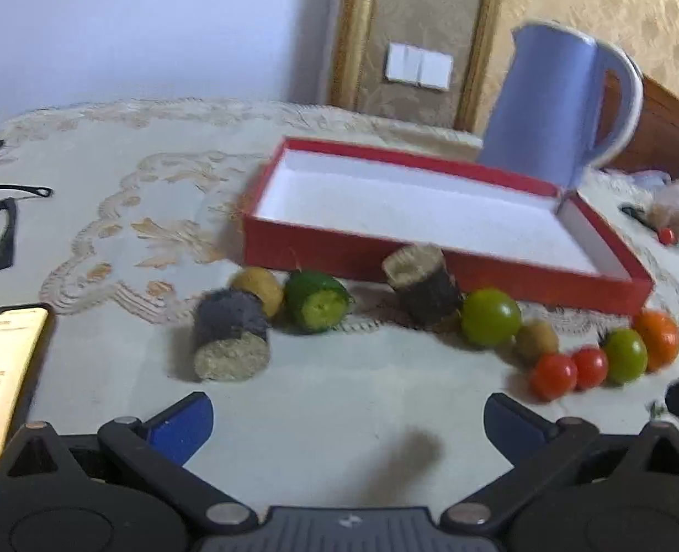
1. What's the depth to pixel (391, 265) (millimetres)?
231 mm.
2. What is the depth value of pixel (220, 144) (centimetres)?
45.4 cm.
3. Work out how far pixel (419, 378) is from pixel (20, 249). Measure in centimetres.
28.8 cm.
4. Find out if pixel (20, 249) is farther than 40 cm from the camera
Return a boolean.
False
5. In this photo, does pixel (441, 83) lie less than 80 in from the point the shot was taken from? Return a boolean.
True
